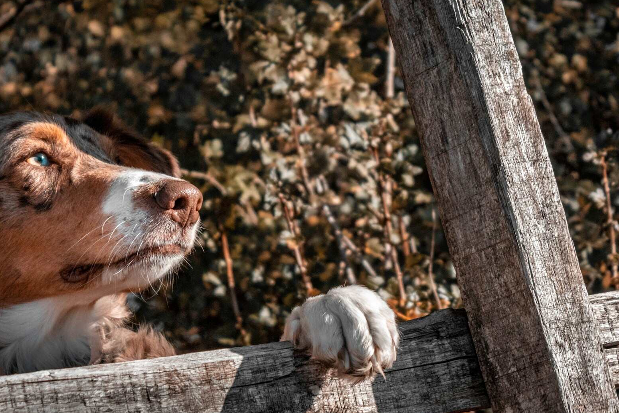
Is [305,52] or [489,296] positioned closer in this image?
[489,296]

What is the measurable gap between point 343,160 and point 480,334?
7.64ft

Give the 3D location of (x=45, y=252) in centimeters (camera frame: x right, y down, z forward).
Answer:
(-76, 13, 212)

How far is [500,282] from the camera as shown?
1.58 meters

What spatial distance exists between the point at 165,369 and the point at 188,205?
0.75 metres

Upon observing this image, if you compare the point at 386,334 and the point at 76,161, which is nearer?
the point at 386,334

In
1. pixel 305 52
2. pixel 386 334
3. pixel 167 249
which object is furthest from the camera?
pixel 305 52

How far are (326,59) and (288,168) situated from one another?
2.03 feet

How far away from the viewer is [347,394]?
1512 mm

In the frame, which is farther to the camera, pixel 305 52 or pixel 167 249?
pixel 305 52

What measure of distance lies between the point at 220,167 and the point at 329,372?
2.16 meters

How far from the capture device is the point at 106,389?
1312mm

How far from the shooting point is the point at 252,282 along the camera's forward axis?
3.70m

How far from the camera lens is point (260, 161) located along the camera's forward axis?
13.1ft

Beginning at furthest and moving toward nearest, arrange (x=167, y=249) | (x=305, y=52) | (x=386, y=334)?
(x=305, y=52), (x=167, y=249), (x=386, y=334)

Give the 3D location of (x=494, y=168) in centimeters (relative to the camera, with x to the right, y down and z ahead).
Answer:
(40, -8, 158)

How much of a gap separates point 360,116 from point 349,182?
0.55 m

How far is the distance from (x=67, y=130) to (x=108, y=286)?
65cm

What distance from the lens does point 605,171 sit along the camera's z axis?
2928 millimetres

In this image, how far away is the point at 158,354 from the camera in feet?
7.28

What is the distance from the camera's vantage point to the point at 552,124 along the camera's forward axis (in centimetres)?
414

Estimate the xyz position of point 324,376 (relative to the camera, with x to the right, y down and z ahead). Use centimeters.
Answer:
(3, 35, 150)

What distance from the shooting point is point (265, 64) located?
10.5 feet
